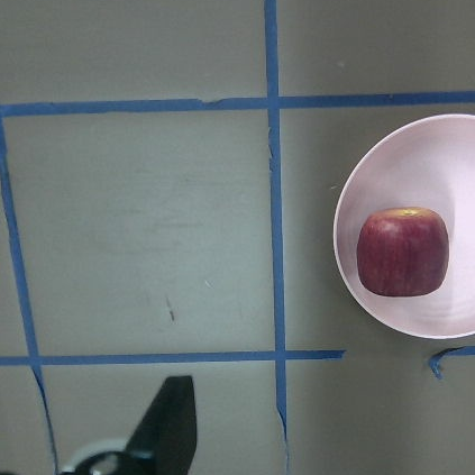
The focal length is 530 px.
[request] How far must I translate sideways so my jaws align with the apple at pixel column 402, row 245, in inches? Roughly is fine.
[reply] right 2 inches
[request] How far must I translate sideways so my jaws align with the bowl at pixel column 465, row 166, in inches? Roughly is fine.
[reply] right 4 inches
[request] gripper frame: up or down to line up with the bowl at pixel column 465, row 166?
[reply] up
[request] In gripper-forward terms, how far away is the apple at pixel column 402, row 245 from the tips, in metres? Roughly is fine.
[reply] 0.25 metres
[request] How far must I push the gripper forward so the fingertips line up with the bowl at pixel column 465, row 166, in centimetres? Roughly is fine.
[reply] 32 centimetres
